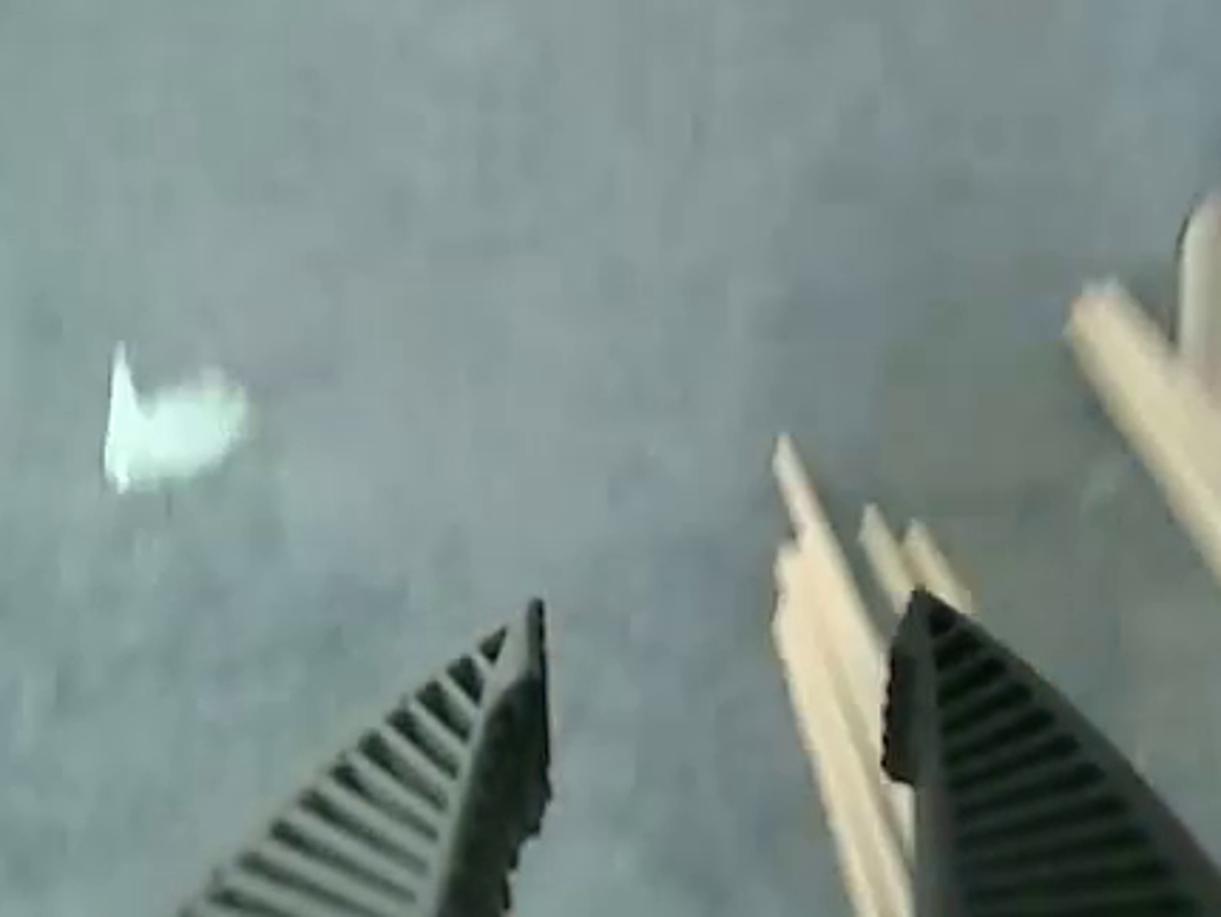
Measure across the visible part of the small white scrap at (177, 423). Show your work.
True size ≈ 4.0 cm
Edges: (108, 417), (249, 430)
Apparent size = sqrt((249 - 108)^2 + (430 - 417)^2) = 142 px
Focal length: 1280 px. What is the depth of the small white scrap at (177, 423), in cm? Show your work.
Distance = focal length * true size / apparent size = 1280 * 4.0 / 142 = 36.1 cm
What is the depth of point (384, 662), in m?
0.33
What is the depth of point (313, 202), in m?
0.37
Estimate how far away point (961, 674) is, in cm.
11.3
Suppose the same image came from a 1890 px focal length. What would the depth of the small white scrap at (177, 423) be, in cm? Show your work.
Distance = focal length * true size / apparent size = 1890 * 4.0 / 142 = 53.2 cm
